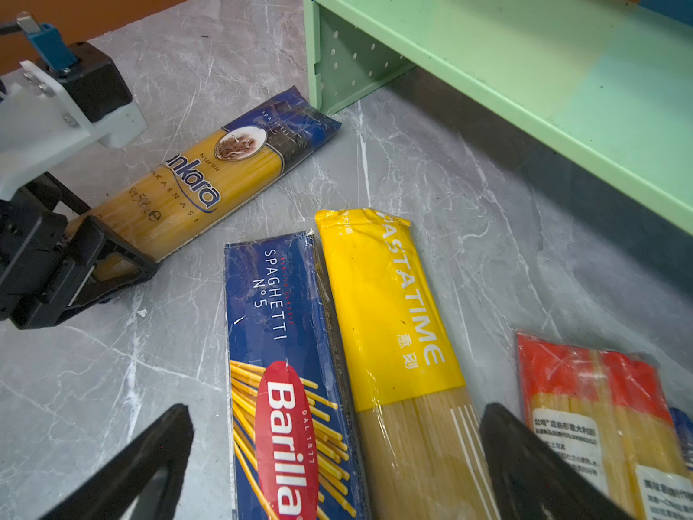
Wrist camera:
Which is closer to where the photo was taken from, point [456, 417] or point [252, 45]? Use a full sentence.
Of point [456, 417] and point [252, 45], nearest the camera position is point [456, 417].
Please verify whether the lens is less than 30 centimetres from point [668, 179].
yes
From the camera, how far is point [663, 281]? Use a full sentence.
The estimated depth of point [663, 281] from the camera is 27.5 centimetres.
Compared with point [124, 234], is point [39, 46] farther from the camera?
no
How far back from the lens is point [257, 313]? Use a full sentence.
Point [257, 313] is at a depth of 20.0 centimetres.
